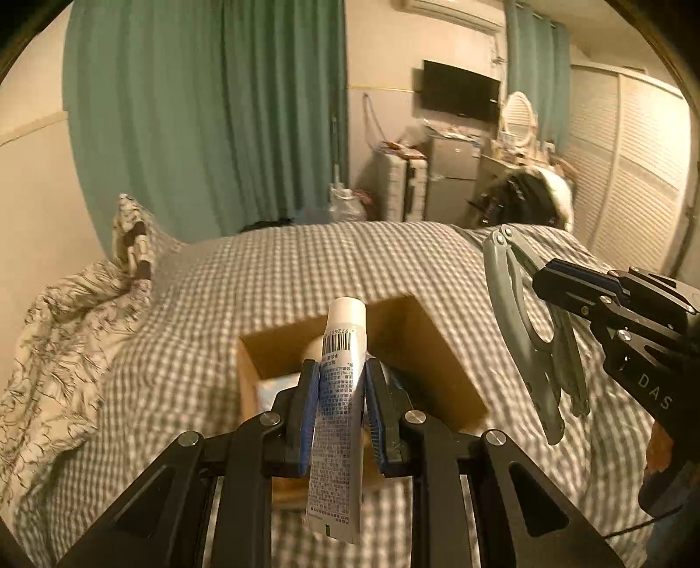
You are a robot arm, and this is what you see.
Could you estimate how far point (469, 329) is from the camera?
40.2cm
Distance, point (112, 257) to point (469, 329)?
72.0cm
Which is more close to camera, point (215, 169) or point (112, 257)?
Point (112, 257)
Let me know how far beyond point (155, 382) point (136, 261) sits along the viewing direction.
10.3cm
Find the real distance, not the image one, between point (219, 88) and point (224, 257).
175.6cm
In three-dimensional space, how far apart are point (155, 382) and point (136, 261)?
25.0cm
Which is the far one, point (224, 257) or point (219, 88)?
Point (219, 88)
